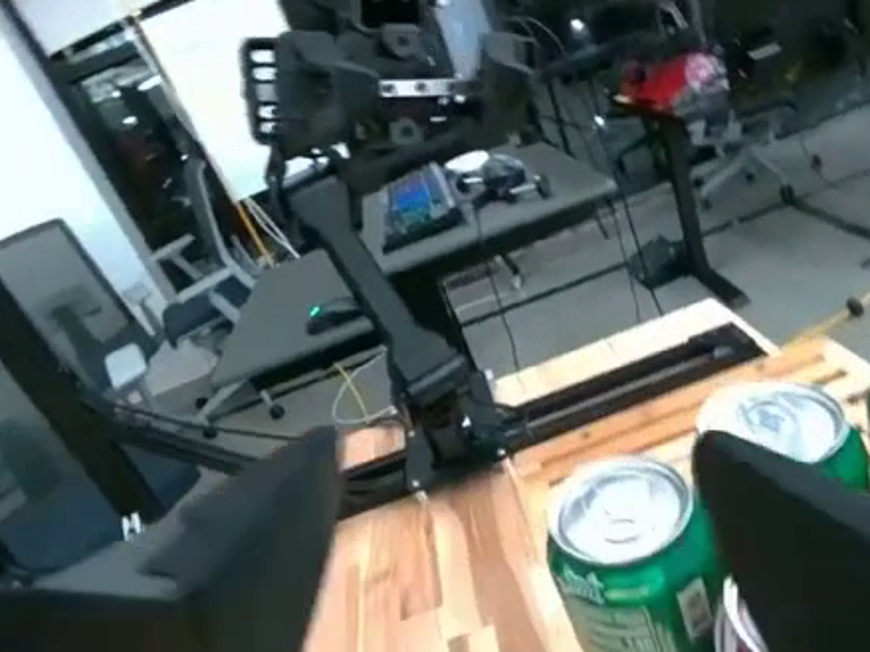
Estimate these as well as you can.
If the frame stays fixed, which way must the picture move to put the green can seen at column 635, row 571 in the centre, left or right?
Left.
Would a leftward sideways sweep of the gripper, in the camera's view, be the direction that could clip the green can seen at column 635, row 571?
No.
